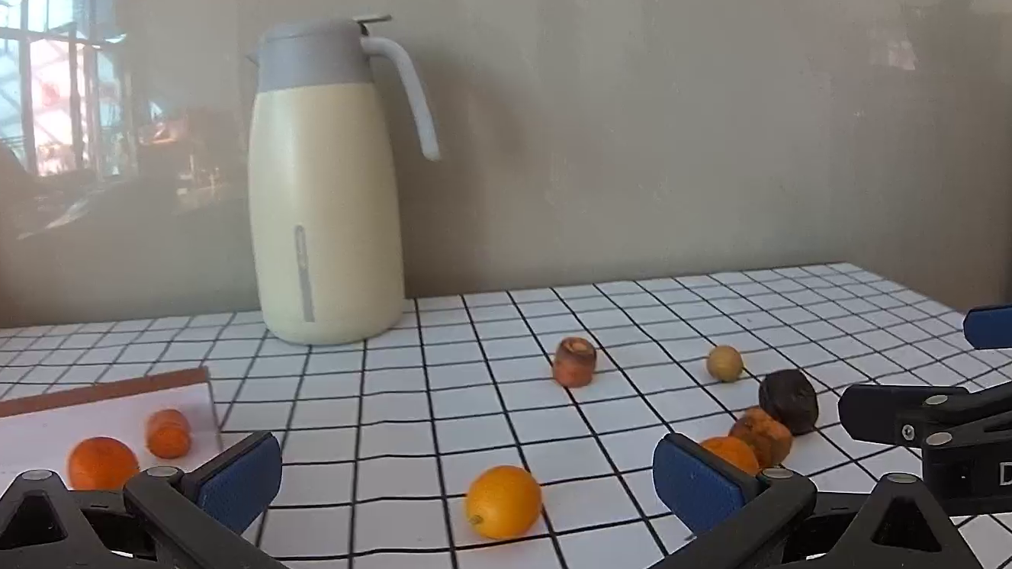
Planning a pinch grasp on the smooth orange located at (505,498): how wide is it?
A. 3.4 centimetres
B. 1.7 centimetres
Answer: A
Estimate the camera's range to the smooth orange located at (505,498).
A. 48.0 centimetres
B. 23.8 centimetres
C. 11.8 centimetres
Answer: B
